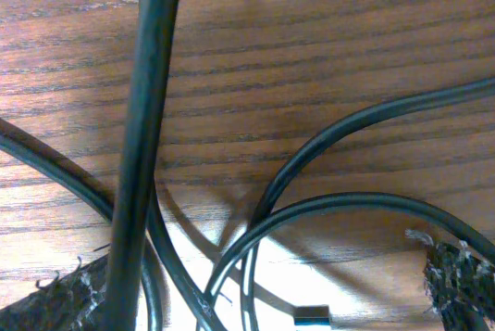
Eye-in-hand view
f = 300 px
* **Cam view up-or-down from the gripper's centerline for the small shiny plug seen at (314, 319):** down
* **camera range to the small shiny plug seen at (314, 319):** 10.1 cm
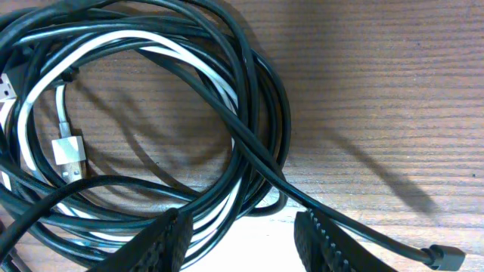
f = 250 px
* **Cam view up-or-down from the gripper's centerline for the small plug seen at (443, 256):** down
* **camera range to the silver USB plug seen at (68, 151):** 13.0 cm
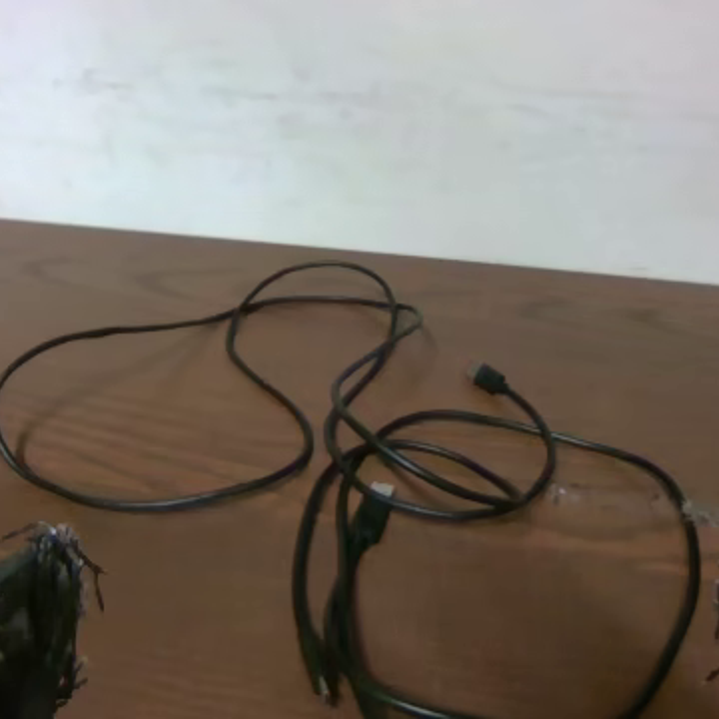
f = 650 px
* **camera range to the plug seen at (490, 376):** 42.8 cm
